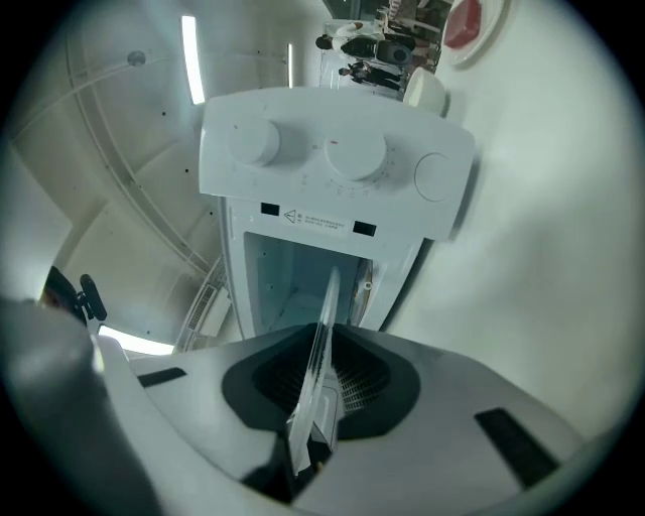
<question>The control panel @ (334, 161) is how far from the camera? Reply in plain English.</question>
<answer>Depth: 98 millimeters.</answer>
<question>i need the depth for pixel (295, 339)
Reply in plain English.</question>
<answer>86 millimeters from the camera.</answer>
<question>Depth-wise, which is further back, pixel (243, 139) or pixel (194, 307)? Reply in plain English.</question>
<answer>That's pixel (194, 307).</answer>
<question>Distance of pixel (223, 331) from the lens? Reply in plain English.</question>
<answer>It's roughly 2628 millimeters from the lens.</answer>
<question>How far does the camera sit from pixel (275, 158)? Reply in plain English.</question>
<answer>Pixel (275, 158) sits about 105 millimeters away.</answer>
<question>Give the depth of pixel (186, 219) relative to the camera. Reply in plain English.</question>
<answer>That's 2147 millimeters.</answer>
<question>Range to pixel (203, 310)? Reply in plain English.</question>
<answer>Somewhere near 2228 millimeters.</answer>
